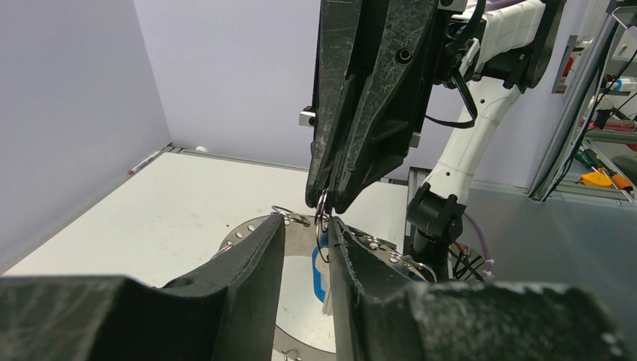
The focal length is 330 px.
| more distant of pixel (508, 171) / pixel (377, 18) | Pixel (508, 171) |
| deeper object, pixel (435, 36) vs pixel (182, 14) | Pixel (182, 14) |
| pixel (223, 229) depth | 68.0 cm |
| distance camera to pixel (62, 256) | 62.2 cm |
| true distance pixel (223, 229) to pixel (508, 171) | 68.7 cm |
